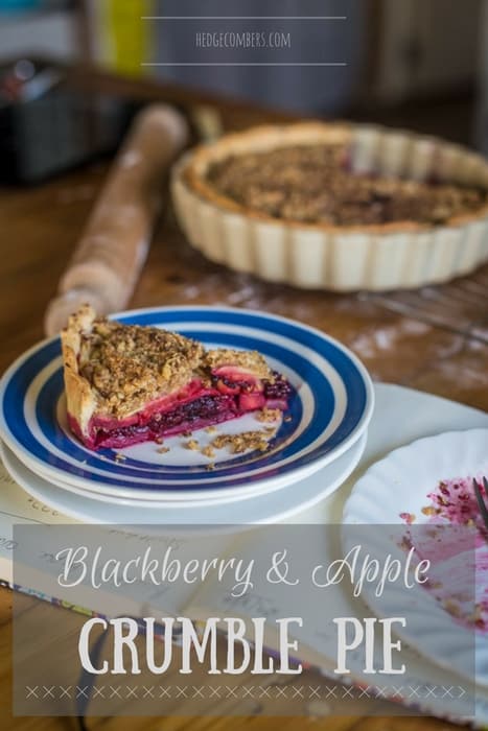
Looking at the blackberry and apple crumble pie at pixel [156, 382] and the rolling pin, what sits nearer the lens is the blackberry and apple crumble pie.
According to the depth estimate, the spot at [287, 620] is 63.5 centimetres from the camera.
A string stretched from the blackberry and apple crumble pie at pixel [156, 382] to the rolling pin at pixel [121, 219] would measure 31.4 centimetres.
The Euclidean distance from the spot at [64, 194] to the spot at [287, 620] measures 65.2 centimetres.
